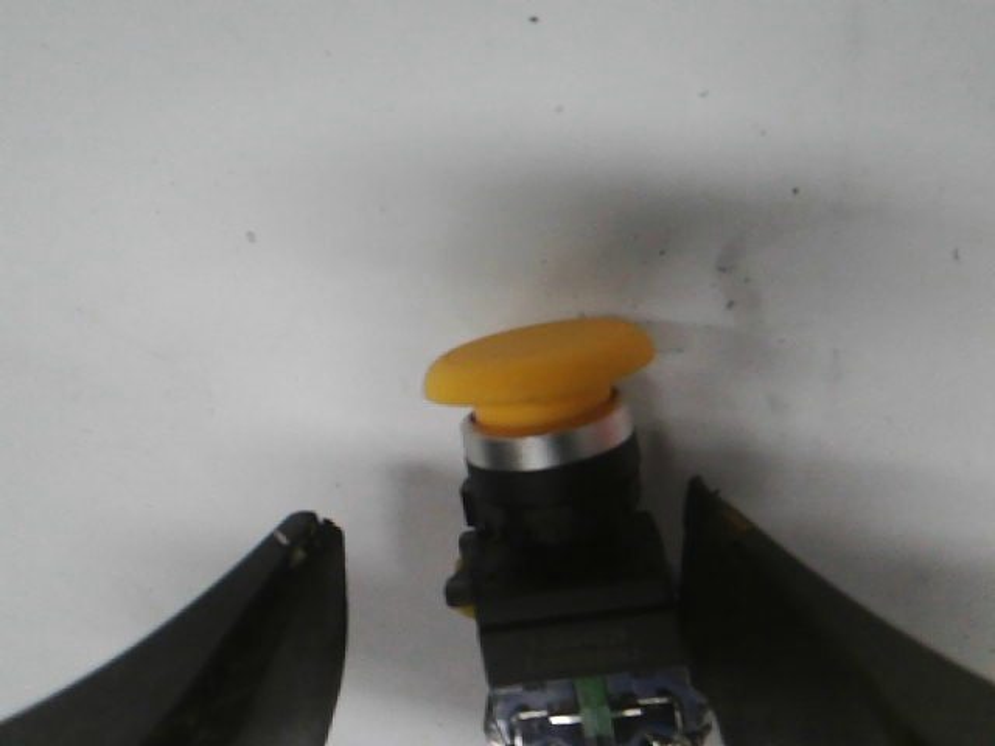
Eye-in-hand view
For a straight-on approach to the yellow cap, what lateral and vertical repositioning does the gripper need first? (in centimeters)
Right: 0.4 centimeters, up: 2.6 centimeters.
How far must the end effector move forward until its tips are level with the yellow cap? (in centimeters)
1.2 centimeters.
